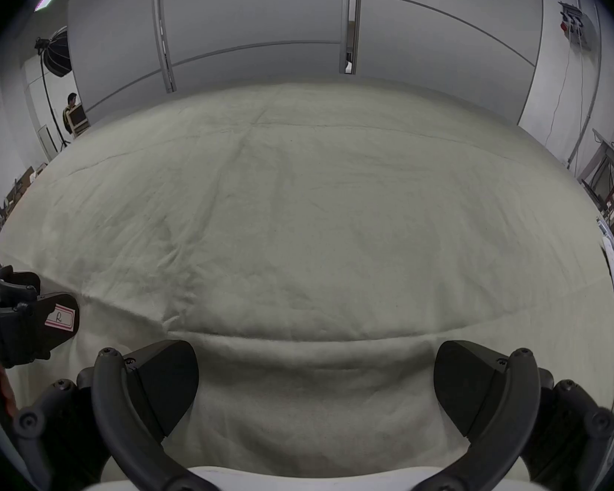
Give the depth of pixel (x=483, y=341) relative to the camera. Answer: It's about 7.2 cm away.
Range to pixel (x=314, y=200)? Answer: The camera is 12.8 cm from pixel (x=314, y=200).
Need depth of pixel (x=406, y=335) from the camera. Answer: Maybe 8.0 cm.
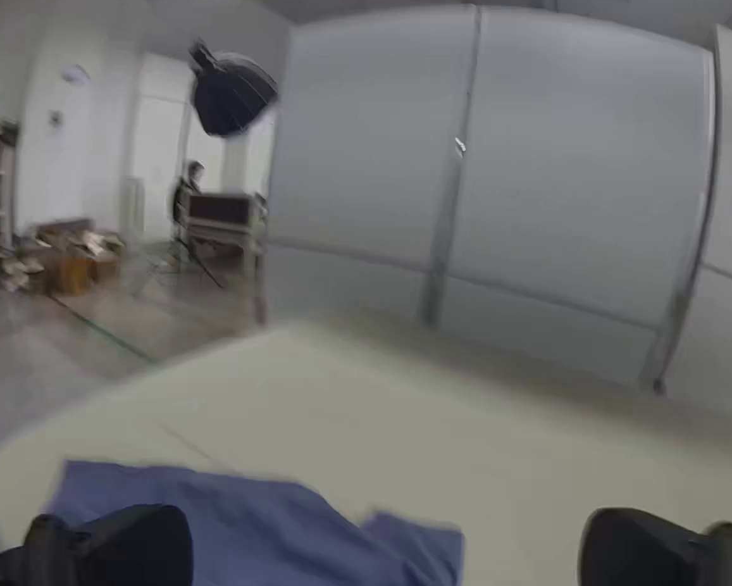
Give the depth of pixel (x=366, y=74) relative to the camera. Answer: It's about 148.0 cm away.
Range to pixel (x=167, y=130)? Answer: The camera is 477.3 cm from pixel (x=167, y=130).
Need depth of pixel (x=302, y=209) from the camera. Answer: Maybe 174.1 cm.
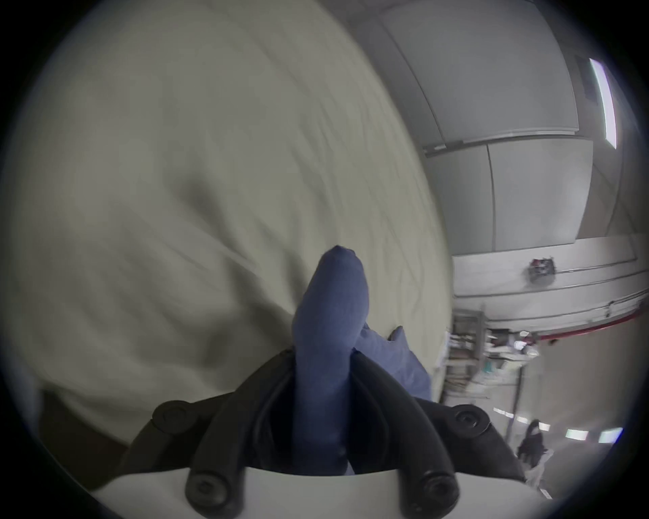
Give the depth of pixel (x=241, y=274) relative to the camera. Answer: It's about 11.6 cm away.
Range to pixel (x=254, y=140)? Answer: The camera is 12.0 cm from pixel (x=254, y=140).
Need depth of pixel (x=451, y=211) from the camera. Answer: Maybe 137.7 cm.
